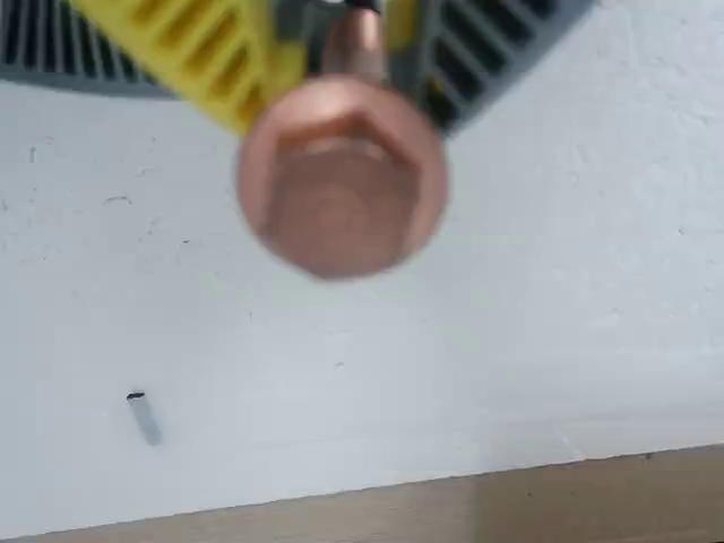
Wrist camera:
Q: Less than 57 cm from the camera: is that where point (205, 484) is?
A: Yes.
